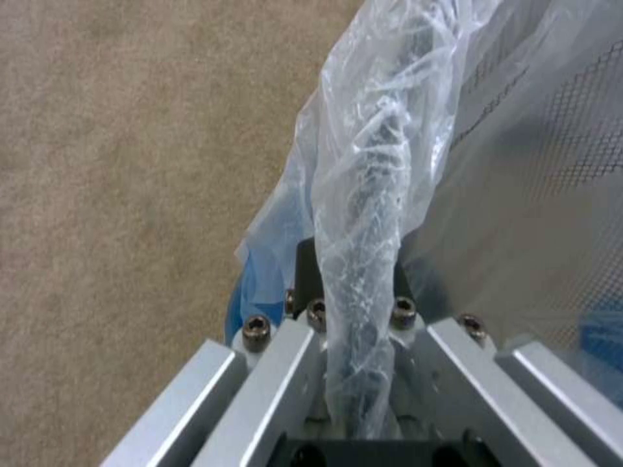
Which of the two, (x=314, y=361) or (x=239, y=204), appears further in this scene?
(x=239, y=204)

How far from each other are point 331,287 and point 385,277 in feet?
0.056

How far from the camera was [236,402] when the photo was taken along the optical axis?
0.070m

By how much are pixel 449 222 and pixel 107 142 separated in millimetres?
424

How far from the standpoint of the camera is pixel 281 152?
0.461 m

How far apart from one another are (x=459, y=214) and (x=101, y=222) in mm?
393

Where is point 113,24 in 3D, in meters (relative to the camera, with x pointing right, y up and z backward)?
(-0.310, 0.246, -0.485)

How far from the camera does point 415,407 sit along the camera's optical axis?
0.324ft

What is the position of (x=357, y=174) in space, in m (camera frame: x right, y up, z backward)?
(0.014, 0.014, -0.098)

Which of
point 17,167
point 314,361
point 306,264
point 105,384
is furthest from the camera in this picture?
point 17,167

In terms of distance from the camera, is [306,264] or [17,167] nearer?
[306,264]

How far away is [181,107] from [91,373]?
28.1 cm

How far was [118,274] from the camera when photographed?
365 millimetres

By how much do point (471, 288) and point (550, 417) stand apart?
0.184 m

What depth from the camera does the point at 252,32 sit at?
0.531 meters

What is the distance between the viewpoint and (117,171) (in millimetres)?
404

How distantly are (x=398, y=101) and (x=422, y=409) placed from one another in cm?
7.1

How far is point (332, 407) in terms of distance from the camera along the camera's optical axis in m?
0.098

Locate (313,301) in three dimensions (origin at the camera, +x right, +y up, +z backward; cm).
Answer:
(0.0, -1.7, -11.0)

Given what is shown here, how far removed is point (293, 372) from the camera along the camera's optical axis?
0.078m

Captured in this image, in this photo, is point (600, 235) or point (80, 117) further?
point (80, 117)

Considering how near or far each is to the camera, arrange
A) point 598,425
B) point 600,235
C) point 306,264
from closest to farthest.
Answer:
point 598,425 < point 306,264 < point 600,235

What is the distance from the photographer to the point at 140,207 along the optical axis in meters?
0.395
